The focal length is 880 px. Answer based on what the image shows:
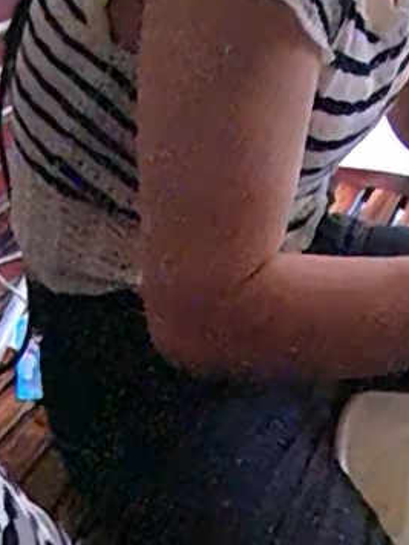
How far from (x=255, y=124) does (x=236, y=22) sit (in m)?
0.06

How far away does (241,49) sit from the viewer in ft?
1.44

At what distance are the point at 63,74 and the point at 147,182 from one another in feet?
0.29

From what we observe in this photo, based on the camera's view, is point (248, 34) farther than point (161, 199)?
No

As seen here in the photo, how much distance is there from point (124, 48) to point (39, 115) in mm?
127

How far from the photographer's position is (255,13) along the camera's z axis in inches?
16.55

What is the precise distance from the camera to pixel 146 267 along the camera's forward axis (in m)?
0.61

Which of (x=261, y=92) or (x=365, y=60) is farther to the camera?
(x=365, y=60)

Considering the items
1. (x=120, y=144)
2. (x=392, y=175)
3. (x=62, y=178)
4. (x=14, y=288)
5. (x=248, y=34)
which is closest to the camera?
(x=248, y=34)

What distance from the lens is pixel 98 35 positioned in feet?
1.66

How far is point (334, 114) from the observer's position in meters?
0.55

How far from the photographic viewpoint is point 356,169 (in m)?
1.21

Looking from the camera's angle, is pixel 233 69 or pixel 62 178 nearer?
pixel 233 69

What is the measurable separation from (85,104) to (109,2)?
0.09m

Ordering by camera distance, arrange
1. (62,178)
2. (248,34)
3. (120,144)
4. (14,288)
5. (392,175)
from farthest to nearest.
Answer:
(392,175) > (14,288) > (62,178) > (120,144) > (248,34)

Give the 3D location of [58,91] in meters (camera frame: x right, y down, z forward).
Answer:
(-0.096, -0.119, 0.566)

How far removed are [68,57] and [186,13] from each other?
0.411ft

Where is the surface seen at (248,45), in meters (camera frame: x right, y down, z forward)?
(0.023, -0.115, 0.436)

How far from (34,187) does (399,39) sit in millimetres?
282

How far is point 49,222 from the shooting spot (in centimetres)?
64.3

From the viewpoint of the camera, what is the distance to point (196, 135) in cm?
49.5

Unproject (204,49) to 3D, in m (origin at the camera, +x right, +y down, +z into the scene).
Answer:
(0.000, -0.117, 0.453)

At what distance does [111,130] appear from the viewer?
0.55 meters
